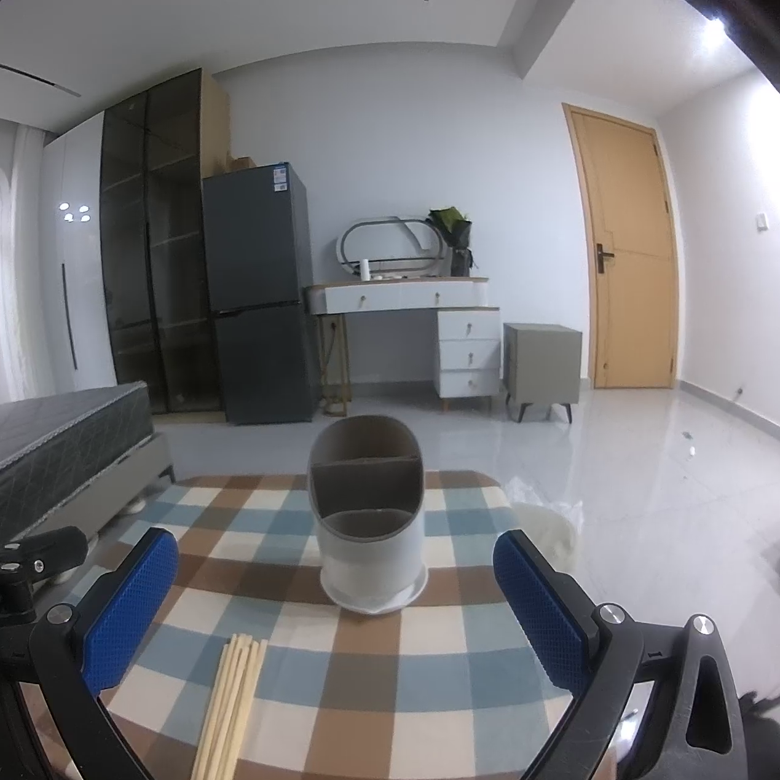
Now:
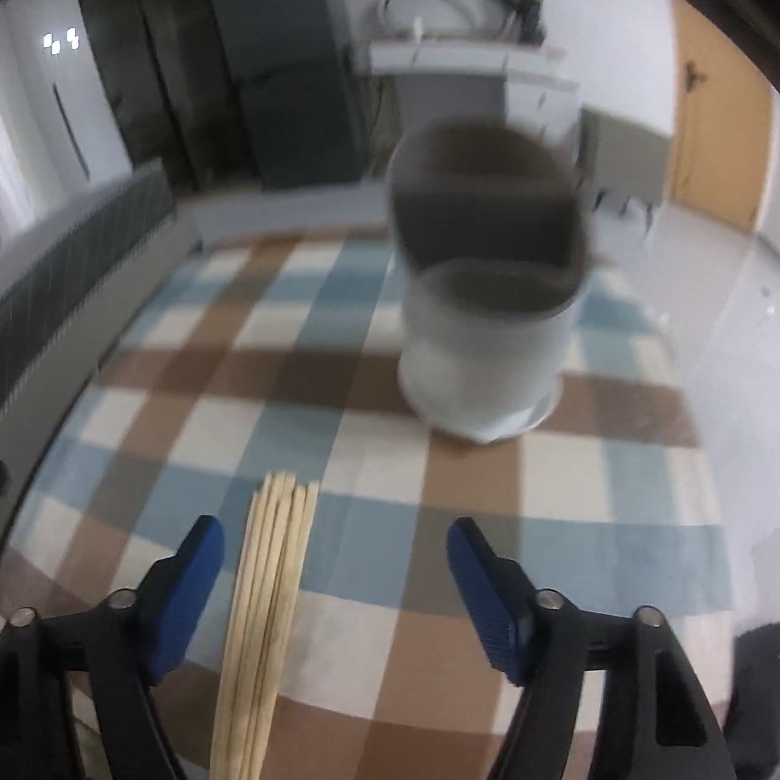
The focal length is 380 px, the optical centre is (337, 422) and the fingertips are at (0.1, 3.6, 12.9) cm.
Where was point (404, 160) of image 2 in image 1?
[318, 453]
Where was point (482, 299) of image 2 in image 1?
[360, 531]
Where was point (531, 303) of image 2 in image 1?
[387, 530]
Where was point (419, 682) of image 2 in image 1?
[334, 749]
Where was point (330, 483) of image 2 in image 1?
[274, 641]
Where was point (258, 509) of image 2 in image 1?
[227, 653]
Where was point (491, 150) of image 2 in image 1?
[373, 438]
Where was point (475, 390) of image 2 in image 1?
[361, 583]
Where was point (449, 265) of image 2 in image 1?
[340, 514]
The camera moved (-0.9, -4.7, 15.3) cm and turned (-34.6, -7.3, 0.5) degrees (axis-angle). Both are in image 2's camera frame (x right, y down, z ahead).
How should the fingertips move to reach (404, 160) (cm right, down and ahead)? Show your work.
Match in image 1: (318, 453)
Lens distortion: too large to triangulate
Estimated depth ≈ 17.0 cm
Right of the camera ≈ 3.6 cm
Down from the camera ≈ -14.3 cm
From the fingertips = (right, down, depth) - fingertips = (3.6, -14.3, 17.0) - (0.1, 3.6, 12.9) = (3.5, -17.9, 4.1) cm
Would the fingertips close on that exact spot? no
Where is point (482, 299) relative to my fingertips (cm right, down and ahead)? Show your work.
Match in image 1: (360, 531)
Lens distortion: too large to triangulate
Estimated depth ≈ 17.1 cm
Right of the camera ≈ 7.2 cm
Down from the camera ≈ -6.1 cm
From the fingertips = (right, down, depth) - fingertips = (7.2, -6.1, 17.1) - (0.1, 3.6, 12.9) = (7.1, -9.7, 4.2) cm
Would the fingertips close on that exact spot? no
